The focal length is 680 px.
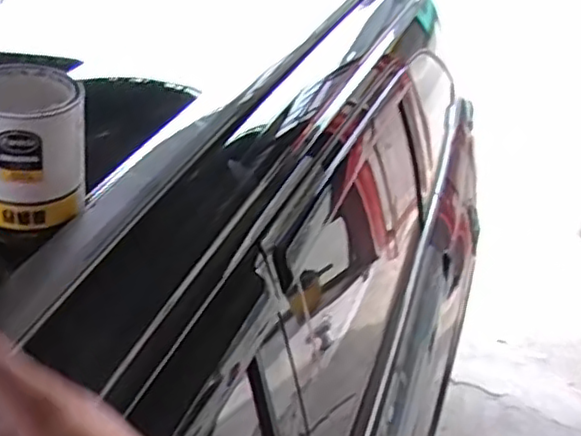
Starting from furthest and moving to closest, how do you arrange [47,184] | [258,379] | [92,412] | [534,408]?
[534,408]
[258,379]
[47,184]
[92,412]

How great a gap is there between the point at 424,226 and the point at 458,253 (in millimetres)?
310

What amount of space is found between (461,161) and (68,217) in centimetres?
171.1

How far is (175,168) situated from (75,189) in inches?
4.28

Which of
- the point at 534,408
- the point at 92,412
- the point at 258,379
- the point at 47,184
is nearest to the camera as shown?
the point at 92,412

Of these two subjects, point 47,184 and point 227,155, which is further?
point 227,155

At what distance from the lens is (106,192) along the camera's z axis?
647 mm

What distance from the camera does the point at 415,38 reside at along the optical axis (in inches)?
85.44

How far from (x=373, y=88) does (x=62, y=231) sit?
63.4cm

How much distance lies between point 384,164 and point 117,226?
3.276 feet

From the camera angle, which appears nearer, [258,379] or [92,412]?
[92,412]

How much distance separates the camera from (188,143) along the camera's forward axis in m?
0.698

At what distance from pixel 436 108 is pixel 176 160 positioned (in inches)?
54.60

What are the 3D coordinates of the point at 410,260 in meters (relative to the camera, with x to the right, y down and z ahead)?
(0.247, 0.088, 1.415)

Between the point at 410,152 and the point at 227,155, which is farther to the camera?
the point at 410,152

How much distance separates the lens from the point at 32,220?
59.0 centimetres

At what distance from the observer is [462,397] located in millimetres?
2636

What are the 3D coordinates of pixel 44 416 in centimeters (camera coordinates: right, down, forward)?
(-10.2, 8.3, 28.0)

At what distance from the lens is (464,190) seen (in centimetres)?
213.3

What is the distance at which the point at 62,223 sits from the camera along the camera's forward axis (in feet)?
1.998

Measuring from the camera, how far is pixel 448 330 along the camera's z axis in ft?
5.224

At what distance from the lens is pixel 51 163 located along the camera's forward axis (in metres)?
0.575

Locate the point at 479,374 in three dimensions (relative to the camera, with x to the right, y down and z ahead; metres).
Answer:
(0.776, 0.643, 2.825)
